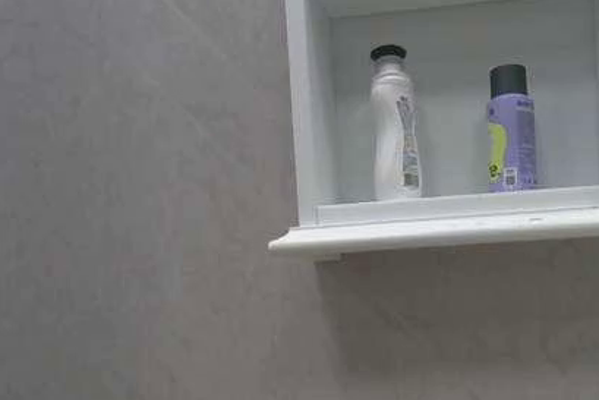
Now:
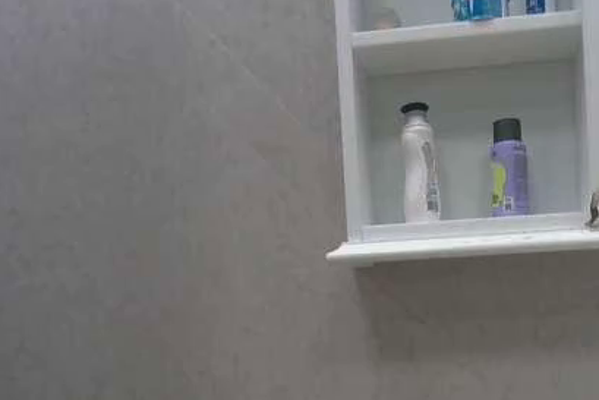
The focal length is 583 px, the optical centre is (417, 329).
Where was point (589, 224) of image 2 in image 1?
out of view
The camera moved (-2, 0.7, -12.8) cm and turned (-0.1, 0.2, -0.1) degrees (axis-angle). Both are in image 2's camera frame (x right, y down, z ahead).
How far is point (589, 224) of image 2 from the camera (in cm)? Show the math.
Same point in image 1: out of view, so can't triangulate
Estimated depth ~ 51.6 cm
